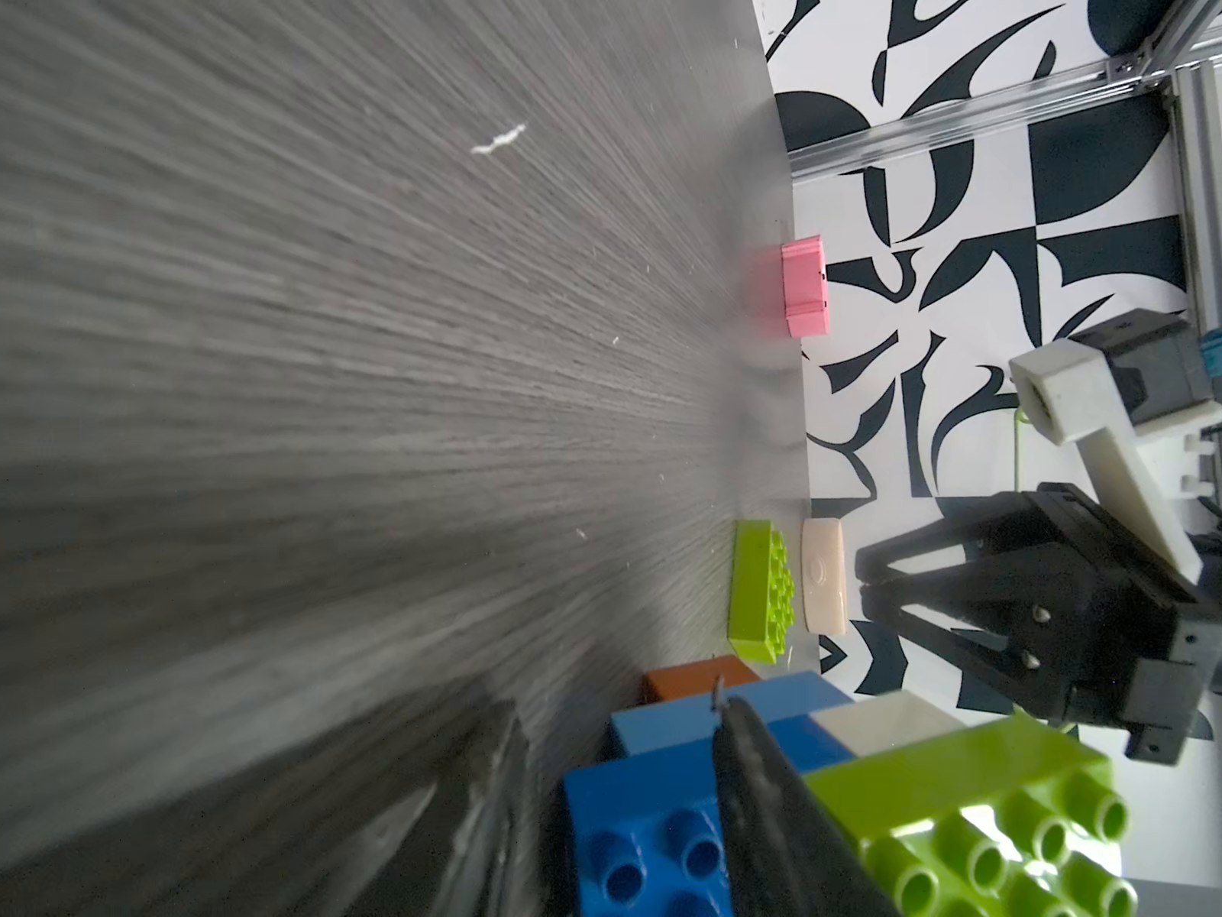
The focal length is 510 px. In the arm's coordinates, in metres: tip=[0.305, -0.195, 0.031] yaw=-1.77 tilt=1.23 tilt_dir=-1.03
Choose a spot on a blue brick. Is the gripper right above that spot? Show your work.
Blue brick: at (649, 727)
Spot straight below the gripper: (525, 718)
Error right in the picture ≈ 0.037 m
Error up in the picture ≈ -0.009 m
Picture right, in the arm's axes = (cos(yaw), sin(yaw)) = (cos(-1.77), sin(-1.77)) = (-0.198, -0.980)
Picture up, in the arm's axes = (-sin(yaw), cos(yaw)) = (0.980, -0.198)
Move = error right * picture right + error up * picture up = 0.037 * (-0.198, -0.980) + (-0.009) * (0.980, -0.198) = (-0.016, -0.034) m
Target = tip + move = (0.305, -0.195) + (-0.016, -0.034) = (0.289, -0.229) m
Length of the move = sqrt((-0.016)^2 + (-0.034)^2) = 0.038 m
Lined up (within 0.02 m)? 0.038 >= 0.02, so no
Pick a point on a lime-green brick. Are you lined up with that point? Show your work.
Lime-green brick: at (761, 603)
Spot straight below the gripper: (525, 718)
Error right in the picture ≈ 0.174 m
Error up in the picture ≈ 0.012 m
Picture right, in the arm's axes = (cos(yaw), sin(yaw)) = (cos(-1.77), sin(-1.77)) = (-0.198, -0.980)
Picture up, in the arm's axes = (-sin(yaw), cos(yaw)) = (0.980, -0.198)
Move = error right * picture right + error up * picture up = 0.174 * (-0.198, -0.980) + 0.012 * (0.980, -0.198) = (-0.023, -0.173) m
Target = tip + move = (0.305, -0.195) + (-0.023, -0.173) = (0.282, -0.368) m
Length of the move = sqrt((-0.023)^2 + (-0.173)^2) = 0.175 m
Lined up (within 0.02 m)? 0.175 >= 0.02, so no
